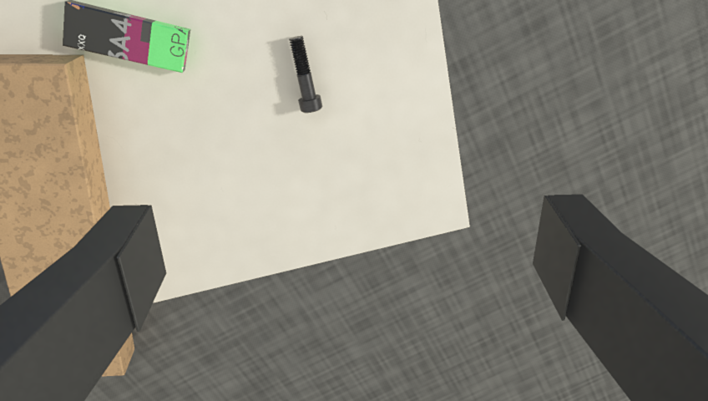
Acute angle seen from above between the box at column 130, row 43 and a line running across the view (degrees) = 15
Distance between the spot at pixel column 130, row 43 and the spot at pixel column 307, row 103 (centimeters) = 9.2
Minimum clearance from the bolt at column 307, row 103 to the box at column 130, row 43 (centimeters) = 5.0
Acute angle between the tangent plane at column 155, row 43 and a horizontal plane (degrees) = 0
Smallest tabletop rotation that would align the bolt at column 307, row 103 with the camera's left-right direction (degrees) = 80
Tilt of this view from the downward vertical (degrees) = 25
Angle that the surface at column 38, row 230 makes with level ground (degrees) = 0
